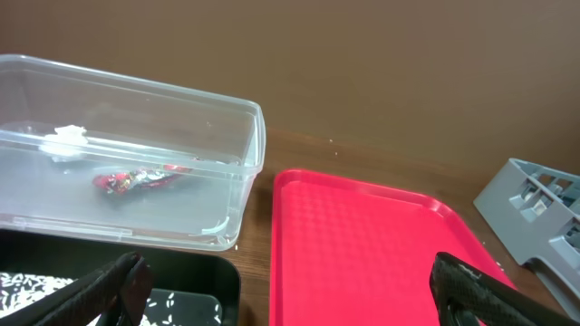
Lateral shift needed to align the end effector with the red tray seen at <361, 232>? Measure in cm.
right: 9.4 centimetres
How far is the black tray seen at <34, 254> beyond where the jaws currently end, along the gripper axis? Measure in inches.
4.1 inches
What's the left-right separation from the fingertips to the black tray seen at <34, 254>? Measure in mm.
left: 201 millimetres
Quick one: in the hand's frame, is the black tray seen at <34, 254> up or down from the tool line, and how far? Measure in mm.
down: 93 millimetres
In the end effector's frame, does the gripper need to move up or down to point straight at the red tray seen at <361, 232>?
down
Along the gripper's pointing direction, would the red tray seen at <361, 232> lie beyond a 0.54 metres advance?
no
